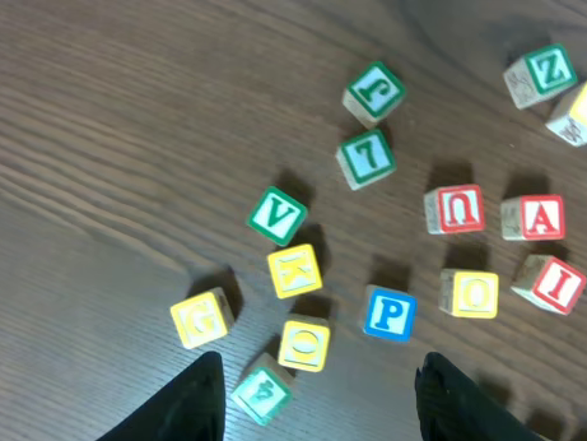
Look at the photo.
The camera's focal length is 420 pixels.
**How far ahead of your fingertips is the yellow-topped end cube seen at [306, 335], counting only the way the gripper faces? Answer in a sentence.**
The axial distance from the jaws to the yellow-topped end cube seen at [306, 335] is 14.2 centimeters.

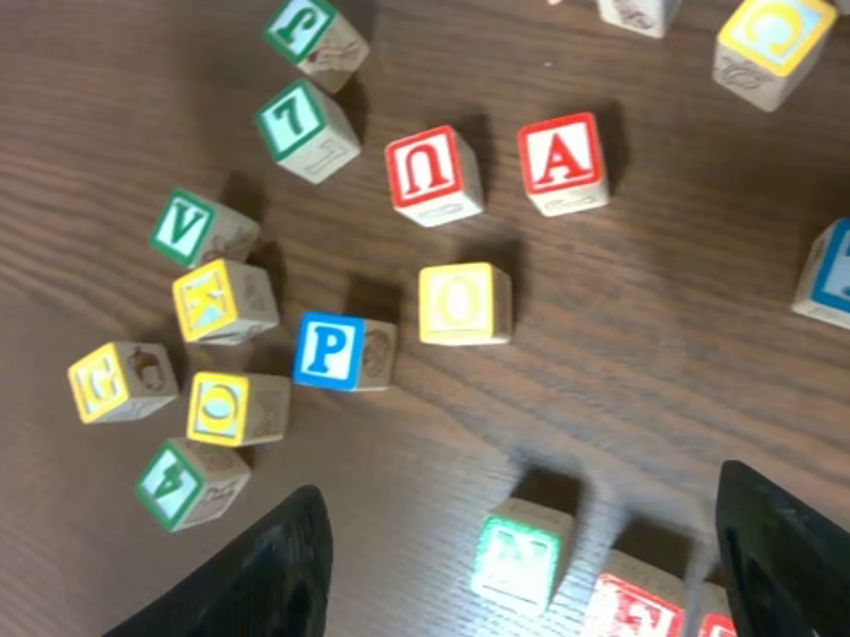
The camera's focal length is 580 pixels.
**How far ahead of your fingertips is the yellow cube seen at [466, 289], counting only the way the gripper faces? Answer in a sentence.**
The axial distance from the jaws to the yellow cube seen at [466, 289] is 13.6 centimeters.

